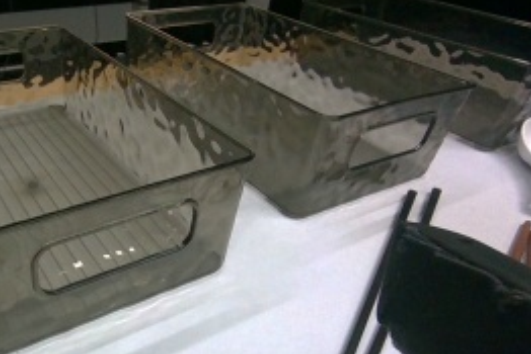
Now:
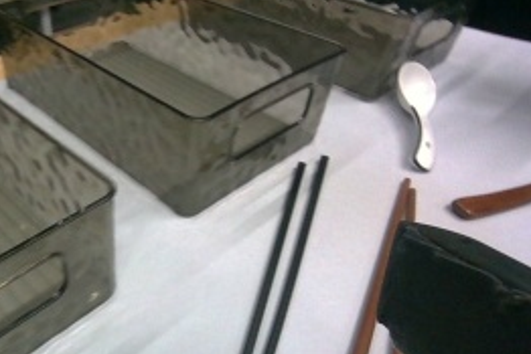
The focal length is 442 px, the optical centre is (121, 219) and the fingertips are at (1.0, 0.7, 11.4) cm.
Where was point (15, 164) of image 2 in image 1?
[139, 144]
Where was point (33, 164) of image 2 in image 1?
[160, 142]
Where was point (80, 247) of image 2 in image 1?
[212, 202]
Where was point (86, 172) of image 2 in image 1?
[222, 142]
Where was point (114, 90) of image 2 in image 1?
[242, 88]
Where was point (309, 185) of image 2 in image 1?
[419, 211]
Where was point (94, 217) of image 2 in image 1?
[231, 175]
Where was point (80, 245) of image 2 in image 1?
[213, 200]
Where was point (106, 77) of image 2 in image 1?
[235, 77]
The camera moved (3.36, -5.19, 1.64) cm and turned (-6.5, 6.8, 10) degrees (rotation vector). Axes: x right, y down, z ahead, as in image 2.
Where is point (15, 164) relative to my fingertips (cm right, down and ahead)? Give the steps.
In image 1: (139, 144)
Lens distortion: small
With the camera's turn undone = (139, 144) rotated by (6.5, -6.8, -10) degrees = (68, 94)
Parallax in y = 94 - 164 = -70 px
Pixels from centre = 94 - 219 = -125 px
Depth = (focal length · move down - pixels from centre · move ahead) / parallax = (442 · (-5.19) - (-125) · 1.64) / (-70) = (-2293.98 - (-205)) / (-70) = -2088.98 / (-70) = 29.8 cm
Right of the camera = (x - centre x) · depth / focal length = (15 - 121) · 29.8 / 442 = -7.1 cm
Down from the camera = (y - centre y) · depth / focal length = (164 - 219) · 29.8 / 442 = -3.7 cm
From the fingertips = (right, down, depth) - fingertips = (-7.1, -3.7, 29.8) - (1.0, 0.7, 11.4) = (-8.1, -4.4, 18.4) cm
Would closing now pinch that exact spot? no
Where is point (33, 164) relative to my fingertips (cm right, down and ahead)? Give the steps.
In image 1: (160, 142)
Lens distortion: small
With the camera's turn undone = (160, 142) rotated by (6.5, -6.8, -10) degrees = (89, 88)
Parallax in y = 88 - 164 = -76 px
Pixels from centre = 88 - 219 = -131 px
Depth = (focal length · move down - pixels from centre · move ahead) / parallax = (442 · (-5.19) - (-131) · 1.64) / (-76) = (-2293.98 - (-214.84)) / (-76) = -2079.14 / (-76) = 27.4 cm
Right of the camera = (x - centre x) · depth / focal length = (33 - 121) · 27.4 / 442 = -5.5 cm
Down from the camera = (y - centre y) · depth / focal length = (164 - 219) · 27.4 / 442 = -3.4 cm
From the fingertips = (right, down, depth) - fingertips = (-5.5, -3.4, 27.4) - (1.0, 0.7, 11.4) = (-6.5, -4.1, 16.0) cm
Would closing now pinch that exact spot? no
